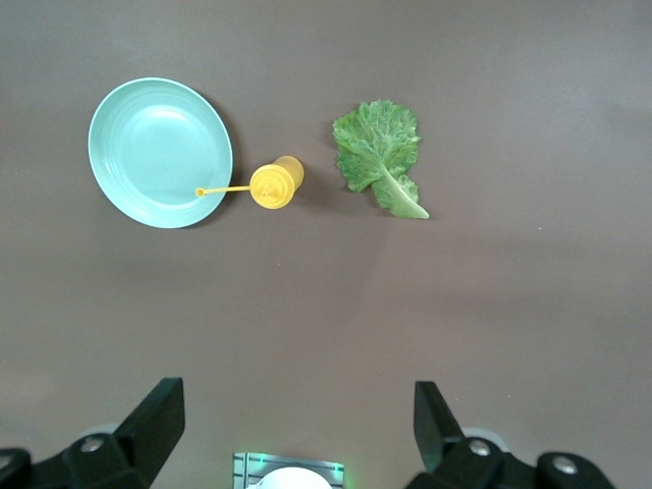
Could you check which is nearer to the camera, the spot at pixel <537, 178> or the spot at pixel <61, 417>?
Out of the spot at pixel <537, 178> and the spot at pixel <61, 417>, closest to the camera is the spot at pixel <537, 178>.
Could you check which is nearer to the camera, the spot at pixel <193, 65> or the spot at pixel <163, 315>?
Out of the spot at pixel <193, 65> and the spot at pixel <163, 315>, closest to the camera is the spot at pixel <193, 65>.
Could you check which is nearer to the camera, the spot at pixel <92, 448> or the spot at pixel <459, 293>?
Out of the spot at pixel <92, 448> and the spot at pixel <459, 293>, closest to the camera is the spot at pixel <92, 448>.
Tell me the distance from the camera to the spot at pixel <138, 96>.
Relative to the camera, the spot at pixel <138, 96> sits at a depth of 0.520m.
